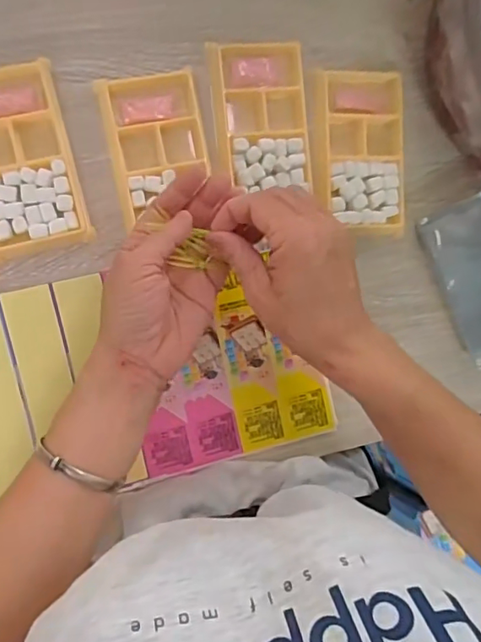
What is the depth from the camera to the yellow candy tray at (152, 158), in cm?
40.1
